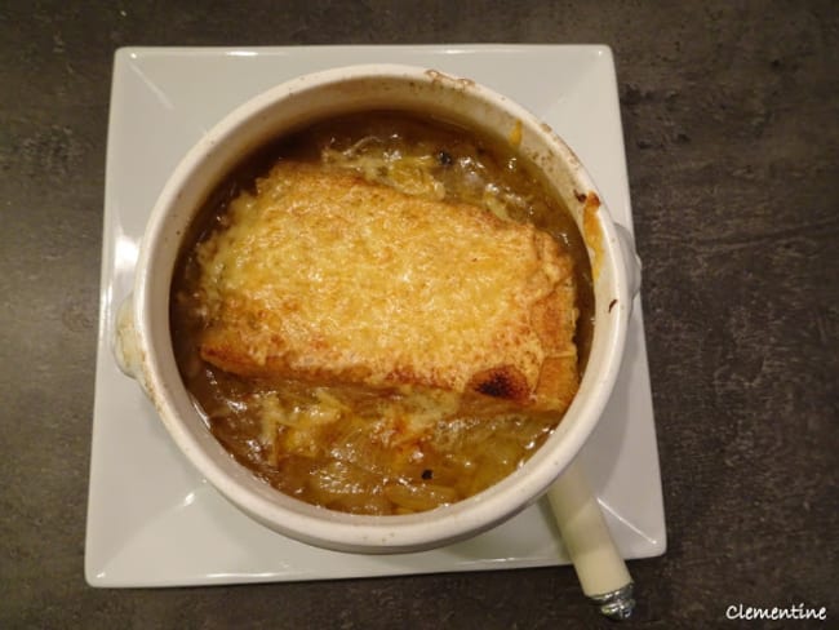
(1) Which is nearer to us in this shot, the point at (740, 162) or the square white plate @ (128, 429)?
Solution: Going with the square white plate @ (128, 429).
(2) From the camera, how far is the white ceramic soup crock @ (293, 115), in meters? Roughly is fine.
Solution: Depth: 0.38 m.
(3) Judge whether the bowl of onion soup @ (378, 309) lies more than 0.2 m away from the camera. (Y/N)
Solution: Y
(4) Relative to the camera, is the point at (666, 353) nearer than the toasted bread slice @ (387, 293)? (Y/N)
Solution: N
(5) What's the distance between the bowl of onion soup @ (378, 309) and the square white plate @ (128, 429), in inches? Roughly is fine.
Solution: 4 in
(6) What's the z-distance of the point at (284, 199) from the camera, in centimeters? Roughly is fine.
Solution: The depth is 38 cm.
